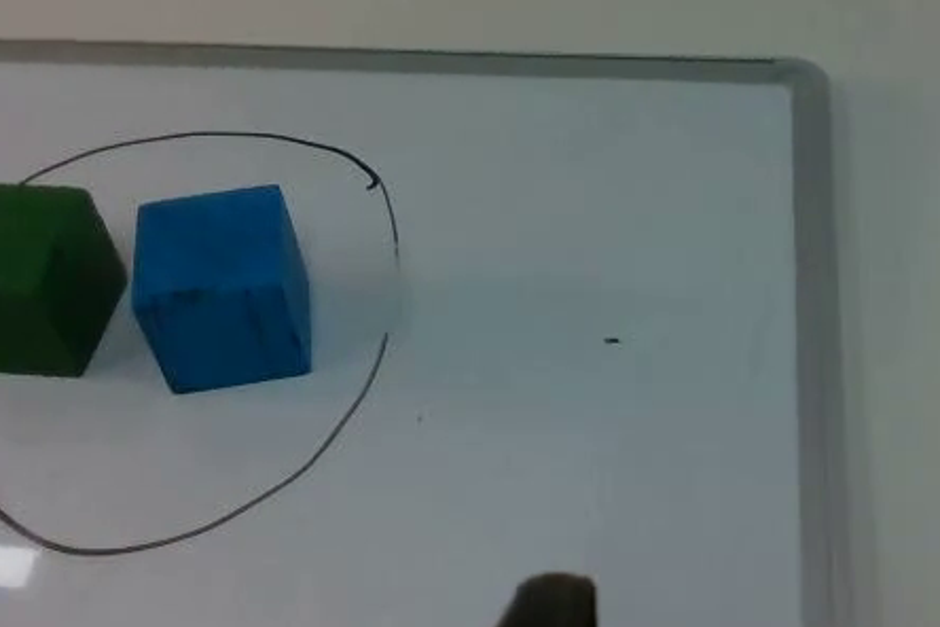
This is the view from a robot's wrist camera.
For a person facing the camera, which one is on their right, the blue cube at pixel (221, 280) or the green cube at pixel (47, 261)? Answer: the green cube
Should I tell a person facing the camera to turn to their right from the green cube at pixel (47, 261) to find the blue cube at pixel (221, 280)? Answer: no
